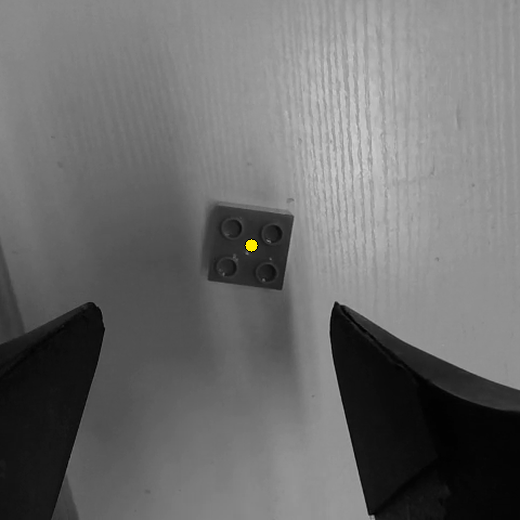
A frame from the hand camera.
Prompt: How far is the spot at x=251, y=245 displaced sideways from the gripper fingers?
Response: That's 1.4 centimetres to the right.

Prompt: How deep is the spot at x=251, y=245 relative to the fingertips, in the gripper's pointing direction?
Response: 3.4 centimetres ahead.

